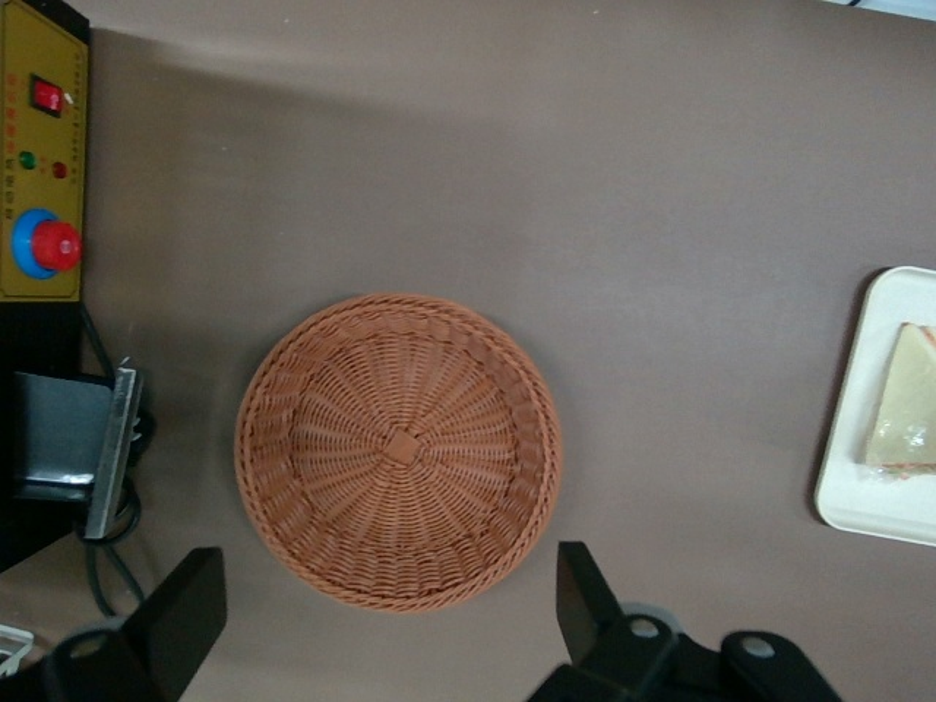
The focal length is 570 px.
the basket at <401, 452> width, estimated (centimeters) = 29.0
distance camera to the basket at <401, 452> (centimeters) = 54.8
